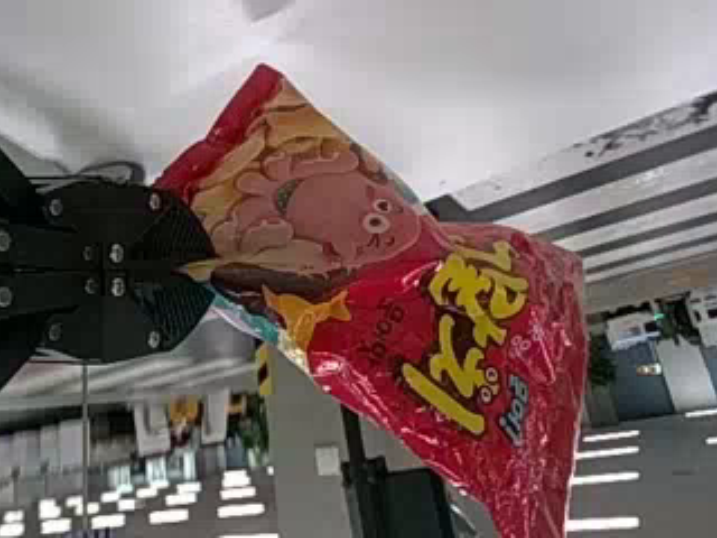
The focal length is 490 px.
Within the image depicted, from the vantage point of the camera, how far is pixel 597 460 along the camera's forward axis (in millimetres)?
8792

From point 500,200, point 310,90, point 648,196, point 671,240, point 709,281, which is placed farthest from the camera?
point 709,281

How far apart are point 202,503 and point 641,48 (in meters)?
10.467

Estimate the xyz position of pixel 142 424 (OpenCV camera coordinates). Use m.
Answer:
(-4.231, 3.054, 9.564)

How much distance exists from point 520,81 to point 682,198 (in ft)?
11.611

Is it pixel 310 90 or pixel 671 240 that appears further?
pixel 671 240

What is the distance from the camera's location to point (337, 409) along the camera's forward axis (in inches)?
92.70

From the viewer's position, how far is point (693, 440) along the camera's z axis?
8.801 meters

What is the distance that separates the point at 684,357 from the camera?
1120.9 centimetres

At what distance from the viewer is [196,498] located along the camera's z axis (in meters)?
9.276

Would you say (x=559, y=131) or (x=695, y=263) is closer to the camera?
(x=559, y=131)

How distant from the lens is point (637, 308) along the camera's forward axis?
309.23 inches

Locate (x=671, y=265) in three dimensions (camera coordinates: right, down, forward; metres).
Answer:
(3.684, -0.040, 5.638)

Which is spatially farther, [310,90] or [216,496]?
[216,496]

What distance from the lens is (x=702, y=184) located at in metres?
3.018

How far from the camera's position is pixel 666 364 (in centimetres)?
1136.8

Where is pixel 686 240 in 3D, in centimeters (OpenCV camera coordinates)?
(305.9, -26.1, 445.1)

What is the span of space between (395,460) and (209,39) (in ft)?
7.425

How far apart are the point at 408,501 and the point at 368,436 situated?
826 millimetres

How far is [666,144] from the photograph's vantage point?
2334mm

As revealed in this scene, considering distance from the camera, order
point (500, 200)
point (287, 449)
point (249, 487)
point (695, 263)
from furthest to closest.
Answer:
point (249, 487)
point (695, 263)
point (500, 200)
point (287, 449)

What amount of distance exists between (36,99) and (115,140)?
2.30 inches

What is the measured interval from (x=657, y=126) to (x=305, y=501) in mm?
2381
